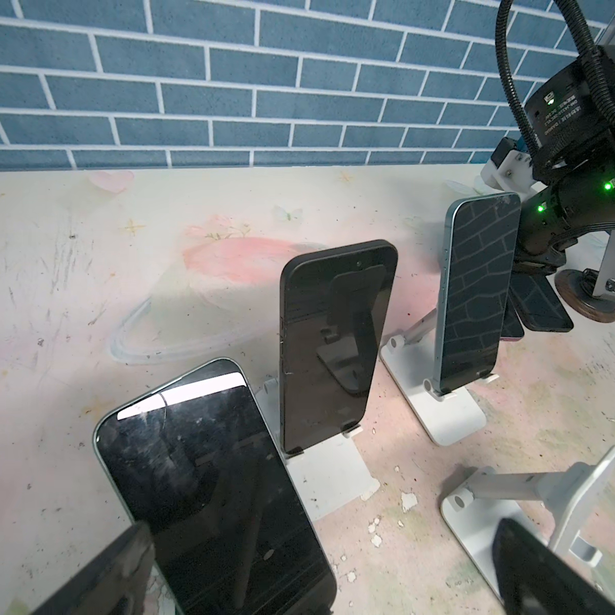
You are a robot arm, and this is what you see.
If each half of the frame held a separate inventory, which half's inventory, right or left, would contain the dark phone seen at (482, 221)? right
Which of the gripper's sides, right or left, faces the dark phone from the wrist camera's view? right
